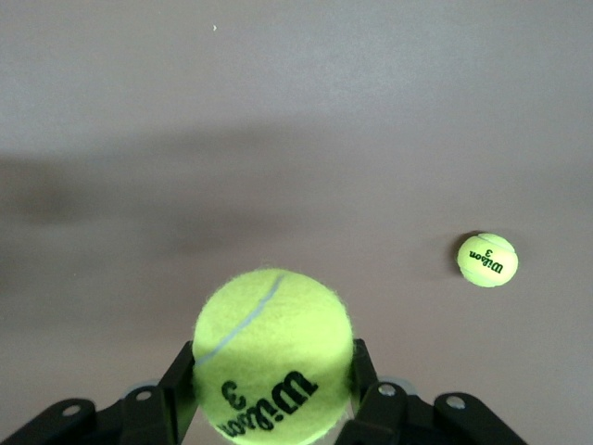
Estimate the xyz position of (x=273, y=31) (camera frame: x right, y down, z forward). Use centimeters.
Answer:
(-2.8, -21.6, 39.9)

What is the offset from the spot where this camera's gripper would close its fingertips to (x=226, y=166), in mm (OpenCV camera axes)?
(-79, -131, 283)

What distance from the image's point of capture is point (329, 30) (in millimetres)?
399

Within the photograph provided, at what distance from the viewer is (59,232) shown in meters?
0.47

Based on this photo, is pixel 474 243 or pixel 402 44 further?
pixel 474 243

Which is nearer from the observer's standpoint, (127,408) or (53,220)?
(127,408)

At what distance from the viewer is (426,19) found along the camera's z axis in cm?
39.7

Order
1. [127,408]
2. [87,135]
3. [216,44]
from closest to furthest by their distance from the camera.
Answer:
1. [127,408]
2. [216,44]
3. [87,135]

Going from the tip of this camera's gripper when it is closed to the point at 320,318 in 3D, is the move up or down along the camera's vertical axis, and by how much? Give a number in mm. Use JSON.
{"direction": "up", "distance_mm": 28}

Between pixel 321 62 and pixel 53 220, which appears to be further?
pixel 53 220

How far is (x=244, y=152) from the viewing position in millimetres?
441

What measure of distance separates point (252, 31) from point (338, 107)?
0.13 meters

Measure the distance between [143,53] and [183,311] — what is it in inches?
13.29

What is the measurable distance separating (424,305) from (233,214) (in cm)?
30.0

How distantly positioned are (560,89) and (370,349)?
0.42 m

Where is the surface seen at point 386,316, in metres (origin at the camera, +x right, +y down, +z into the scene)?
(0.128, 0.135, 0.520)

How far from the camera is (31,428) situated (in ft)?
0.32

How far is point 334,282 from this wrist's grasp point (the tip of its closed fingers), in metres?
0.34

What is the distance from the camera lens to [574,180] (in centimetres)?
45.9

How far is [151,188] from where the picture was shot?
0.45m

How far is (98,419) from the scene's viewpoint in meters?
0.11

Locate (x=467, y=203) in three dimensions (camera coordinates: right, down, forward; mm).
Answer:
(221, -27, 467)

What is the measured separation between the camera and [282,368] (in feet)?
0.37

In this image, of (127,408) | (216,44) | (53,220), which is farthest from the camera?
(53,220)

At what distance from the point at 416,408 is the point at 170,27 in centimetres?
43.6

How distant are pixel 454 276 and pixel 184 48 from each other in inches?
17.81

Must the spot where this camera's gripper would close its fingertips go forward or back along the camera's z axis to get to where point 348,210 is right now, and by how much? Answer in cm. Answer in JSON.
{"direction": "forward", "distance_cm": 30.4}
